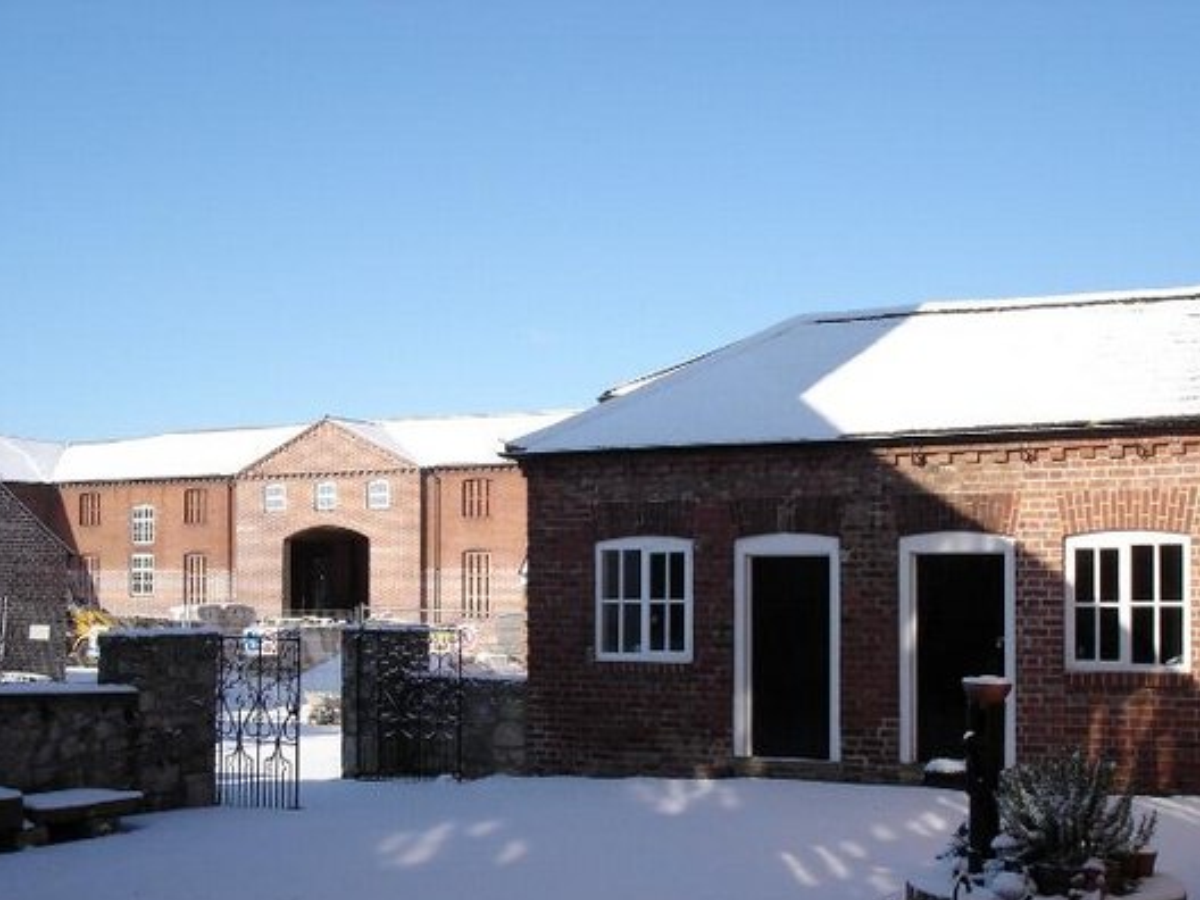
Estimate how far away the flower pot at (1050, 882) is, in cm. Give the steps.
Edge pixels: (1029, 872), (1077, 873)
True size ≈ 25.0 cm
Apparent size = √((1077 - 1029)² + (873 - 872)²) = 48 px
Focal length ≈ 1440 px
Depth = focal length × true size / apparent size = 1440 × 25.0 / 48 = 750.0 cm
